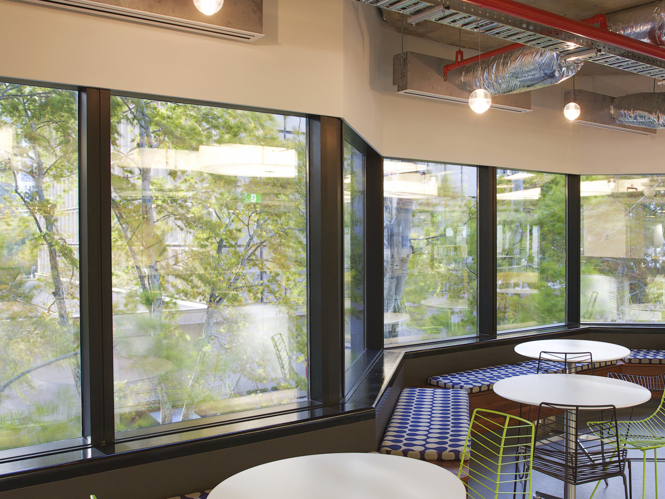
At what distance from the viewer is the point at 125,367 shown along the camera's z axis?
11.7ft

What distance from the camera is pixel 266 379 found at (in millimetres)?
4067

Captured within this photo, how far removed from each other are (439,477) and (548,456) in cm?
125

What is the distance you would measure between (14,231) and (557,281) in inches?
228

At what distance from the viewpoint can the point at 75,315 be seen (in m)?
3.47

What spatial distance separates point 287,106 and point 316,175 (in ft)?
1.59

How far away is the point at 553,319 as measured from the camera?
7.18 meters

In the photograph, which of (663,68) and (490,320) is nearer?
(663,68)

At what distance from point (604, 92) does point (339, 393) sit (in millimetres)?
5238

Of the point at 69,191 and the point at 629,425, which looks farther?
the point at 629,425

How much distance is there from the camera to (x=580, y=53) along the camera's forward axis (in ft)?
13.3

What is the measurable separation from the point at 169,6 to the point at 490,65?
2.70 metres

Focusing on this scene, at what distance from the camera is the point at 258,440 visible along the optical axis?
141 inches

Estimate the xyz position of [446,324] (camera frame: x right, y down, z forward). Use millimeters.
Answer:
(1188, 776, 6346)

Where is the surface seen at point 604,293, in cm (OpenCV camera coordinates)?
(331, 54, 731)

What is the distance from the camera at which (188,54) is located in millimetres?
3617

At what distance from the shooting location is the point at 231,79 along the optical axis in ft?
12.3

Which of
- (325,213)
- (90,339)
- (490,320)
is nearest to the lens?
(90,339)

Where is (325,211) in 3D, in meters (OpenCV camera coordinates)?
(-0.04, -0.25, 4.13)

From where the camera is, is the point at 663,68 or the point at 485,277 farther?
the point at 485,277

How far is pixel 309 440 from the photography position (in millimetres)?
3732

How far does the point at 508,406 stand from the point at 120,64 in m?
4.54

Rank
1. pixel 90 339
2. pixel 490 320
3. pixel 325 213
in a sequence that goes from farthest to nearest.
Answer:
pixel 490 320 > pixel 325 213 > pixel 90 339
